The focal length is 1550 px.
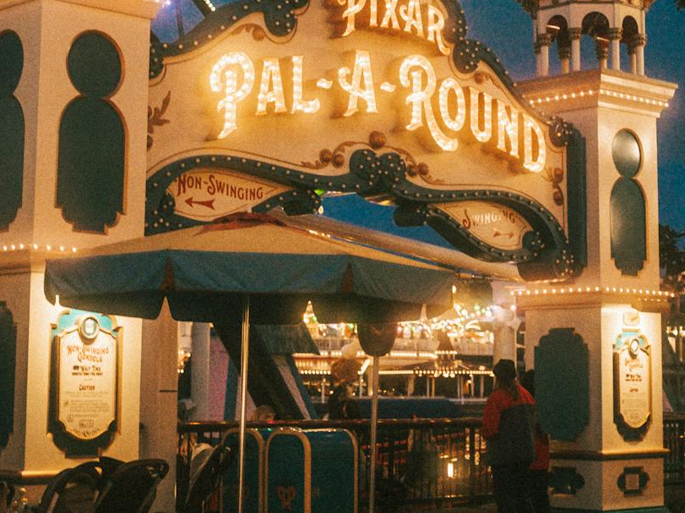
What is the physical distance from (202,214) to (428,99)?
9.30 feet

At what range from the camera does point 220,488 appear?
1520cm

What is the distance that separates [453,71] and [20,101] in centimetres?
510

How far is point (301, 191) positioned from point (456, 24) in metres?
2.70

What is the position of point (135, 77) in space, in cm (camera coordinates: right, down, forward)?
(-168, -146, 1258)

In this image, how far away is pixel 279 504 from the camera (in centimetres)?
1460

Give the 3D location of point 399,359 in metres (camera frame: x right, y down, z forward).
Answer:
(1.82, 3.30, 50.21)

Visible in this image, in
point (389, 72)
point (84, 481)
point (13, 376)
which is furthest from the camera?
point (389, 72)

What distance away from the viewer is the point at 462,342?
67.8 meters

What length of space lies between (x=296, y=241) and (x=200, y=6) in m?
18.4

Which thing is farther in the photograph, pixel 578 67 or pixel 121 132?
pixel 578 67

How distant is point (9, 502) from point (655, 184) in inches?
374

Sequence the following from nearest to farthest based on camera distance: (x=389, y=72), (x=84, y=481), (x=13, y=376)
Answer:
(x=84, y=481), (x=13, y=376), (x=389, y=72)

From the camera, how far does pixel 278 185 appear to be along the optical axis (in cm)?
1426

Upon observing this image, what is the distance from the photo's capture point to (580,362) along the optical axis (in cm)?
1680

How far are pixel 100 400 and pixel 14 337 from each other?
82cm

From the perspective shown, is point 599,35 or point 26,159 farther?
point 599,35

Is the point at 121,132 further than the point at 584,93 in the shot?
No

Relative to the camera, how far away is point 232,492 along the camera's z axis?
14987mm

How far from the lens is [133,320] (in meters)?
12.4

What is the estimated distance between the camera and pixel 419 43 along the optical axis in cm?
1525

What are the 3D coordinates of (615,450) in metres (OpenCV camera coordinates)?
(2.91, 2.07, 16.71)

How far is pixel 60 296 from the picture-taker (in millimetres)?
10620
